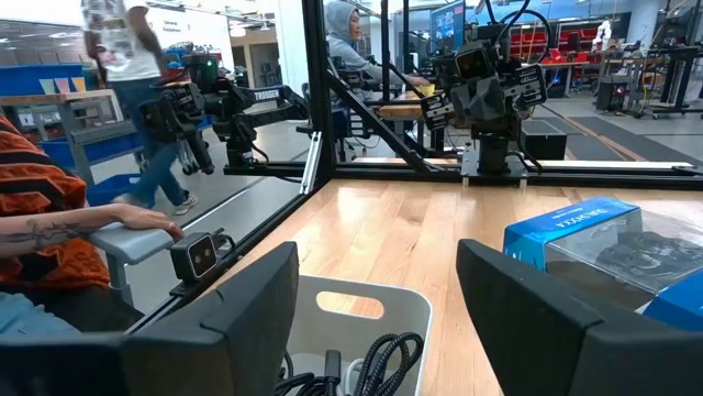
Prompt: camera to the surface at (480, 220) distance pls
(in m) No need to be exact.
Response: 0.57 m

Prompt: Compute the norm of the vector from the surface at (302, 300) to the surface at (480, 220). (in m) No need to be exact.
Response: 0.36 m

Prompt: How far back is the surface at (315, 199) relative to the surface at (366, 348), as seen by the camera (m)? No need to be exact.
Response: 0.41 m

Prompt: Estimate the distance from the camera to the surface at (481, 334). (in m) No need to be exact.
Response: 0.10 m

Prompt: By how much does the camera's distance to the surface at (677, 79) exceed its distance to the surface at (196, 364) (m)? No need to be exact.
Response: 3.75 m

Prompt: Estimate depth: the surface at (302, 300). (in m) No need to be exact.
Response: 0.31 m

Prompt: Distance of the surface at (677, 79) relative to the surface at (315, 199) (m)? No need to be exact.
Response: 4.88 m

